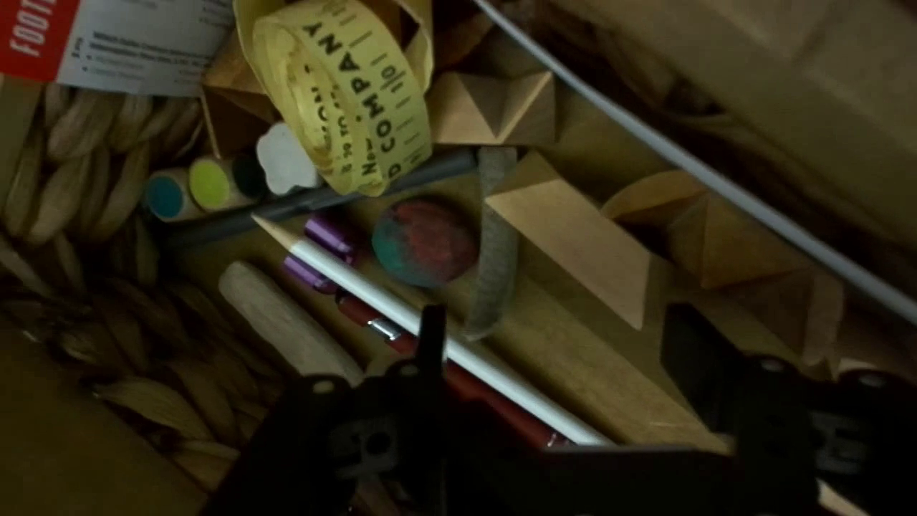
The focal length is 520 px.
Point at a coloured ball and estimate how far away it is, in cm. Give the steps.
Position in the image: (424, 242)
Opposite edges: (377, 222), (470, 266)
Size in the image = √((470 − 377)² + (266 − 222)²) = 103 px
Physical size ≈ 3.6 cm
Distance from the camera = focal length × physical size / size in the image = 520 × 3.6 / 103 = 18.2 cm
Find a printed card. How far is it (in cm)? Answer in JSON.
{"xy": [144, 51], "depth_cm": 14.0}
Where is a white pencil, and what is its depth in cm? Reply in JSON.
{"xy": [531, 390], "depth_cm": 18.9}
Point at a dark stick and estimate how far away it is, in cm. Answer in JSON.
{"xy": [444, 166], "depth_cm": 17.4}
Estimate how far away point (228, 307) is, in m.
0.211
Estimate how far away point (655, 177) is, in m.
0.155
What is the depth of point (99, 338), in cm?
17.5
